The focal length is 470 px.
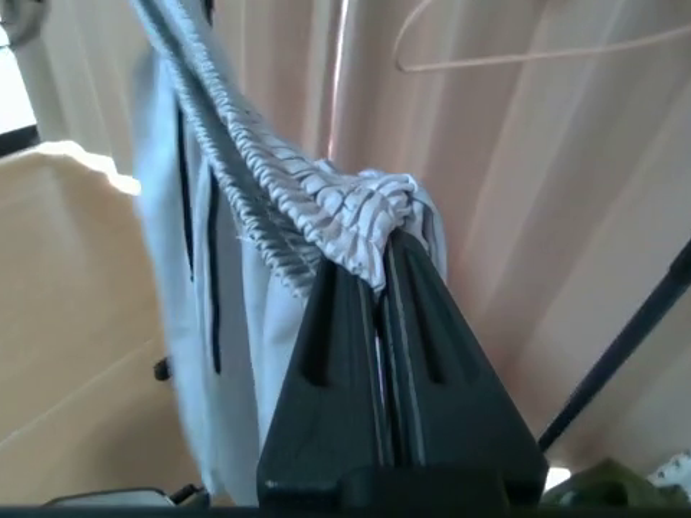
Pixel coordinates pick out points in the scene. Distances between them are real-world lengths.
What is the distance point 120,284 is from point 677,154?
4.007 feet

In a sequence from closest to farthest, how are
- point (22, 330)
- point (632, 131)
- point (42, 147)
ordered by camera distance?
point (632, 131)
point (22, 330)
point (42, 147)

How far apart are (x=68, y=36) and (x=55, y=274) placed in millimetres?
604

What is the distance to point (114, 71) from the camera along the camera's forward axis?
1058 millimetres

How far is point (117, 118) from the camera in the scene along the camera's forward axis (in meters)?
1.186

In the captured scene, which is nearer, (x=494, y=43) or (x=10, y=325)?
(x=494, y=43)

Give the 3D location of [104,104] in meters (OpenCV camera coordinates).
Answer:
(-0.608, -0.390, 1.161)

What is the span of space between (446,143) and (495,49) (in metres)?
0.158

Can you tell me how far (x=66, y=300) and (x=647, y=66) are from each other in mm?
1297

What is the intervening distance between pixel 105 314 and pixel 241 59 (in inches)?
29.16

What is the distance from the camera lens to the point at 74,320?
1152mm

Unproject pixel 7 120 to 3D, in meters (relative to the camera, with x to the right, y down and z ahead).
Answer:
(-1.140, -0.469, 1.541)

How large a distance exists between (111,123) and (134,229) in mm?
323

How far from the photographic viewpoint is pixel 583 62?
58.4 cm

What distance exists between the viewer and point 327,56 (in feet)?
2.581

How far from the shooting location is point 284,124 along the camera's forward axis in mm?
866

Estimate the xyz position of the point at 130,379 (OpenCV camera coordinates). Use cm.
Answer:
(-49.2, 27.5, 105.3)

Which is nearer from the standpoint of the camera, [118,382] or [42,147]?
[118,382]

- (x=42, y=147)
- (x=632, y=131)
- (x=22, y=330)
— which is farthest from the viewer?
(x=42, y=147)

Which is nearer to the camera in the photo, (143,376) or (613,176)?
(613,176)

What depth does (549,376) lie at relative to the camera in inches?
36.27

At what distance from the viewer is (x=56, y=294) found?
1.201 meters

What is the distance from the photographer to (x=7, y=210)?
1.398 m
